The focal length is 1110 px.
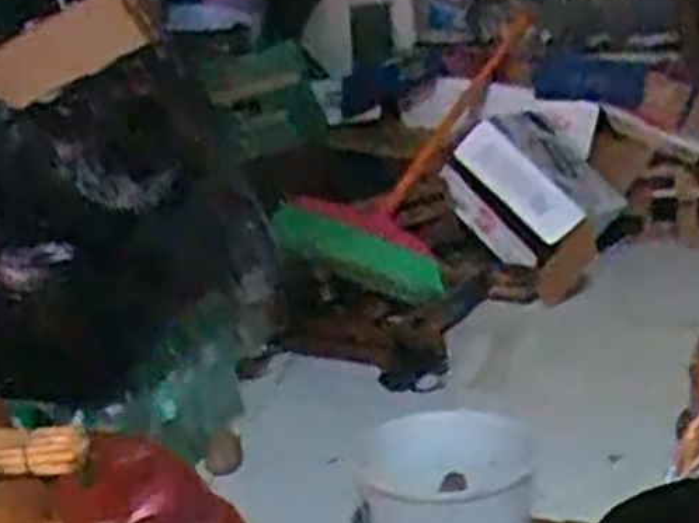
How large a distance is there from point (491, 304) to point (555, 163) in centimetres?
28.5

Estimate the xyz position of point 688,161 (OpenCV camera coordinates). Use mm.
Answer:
(613, -181, 1989)

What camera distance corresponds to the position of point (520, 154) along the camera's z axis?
1.894 metres

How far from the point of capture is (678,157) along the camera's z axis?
1.986 m

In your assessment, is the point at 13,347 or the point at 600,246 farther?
the point at 600,246

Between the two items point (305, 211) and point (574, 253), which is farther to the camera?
point (574, 253)

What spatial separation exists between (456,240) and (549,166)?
22.3 centimetres

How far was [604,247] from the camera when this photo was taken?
192.7 centimetres

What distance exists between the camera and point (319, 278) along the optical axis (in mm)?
1585

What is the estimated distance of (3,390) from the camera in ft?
3.891

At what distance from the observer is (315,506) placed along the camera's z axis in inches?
54.58

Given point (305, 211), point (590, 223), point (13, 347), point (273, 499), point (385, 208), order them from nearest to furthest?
1. point (13, 347)
2. point (273, 499)
3. point (305, 211)
4. point (385, 208)
5. point (590, 223)

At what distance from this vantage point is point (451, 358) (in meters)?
1.695

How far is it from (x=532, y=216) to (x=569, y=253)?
9.3 centimetres

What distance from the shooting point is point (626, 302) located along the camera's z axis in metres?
1.933

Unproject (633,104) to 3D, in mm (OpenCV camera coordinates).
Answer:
(514, -285, 2000)

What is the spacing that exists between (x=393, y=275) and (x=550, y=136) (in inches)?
17.76

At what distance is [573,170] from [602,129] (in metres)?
0.105

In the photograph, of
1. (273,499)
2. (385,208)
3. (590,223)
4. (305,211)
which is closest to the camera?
(273,499)

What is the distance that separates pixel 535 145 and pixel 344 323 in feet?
1.677

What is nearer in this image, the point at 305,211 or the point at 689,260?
the point at 305,211

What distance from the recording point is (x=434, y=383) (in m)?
1.634

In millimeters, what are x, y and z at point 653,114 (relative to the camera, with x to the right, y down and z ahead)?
(549, -267, 1997)
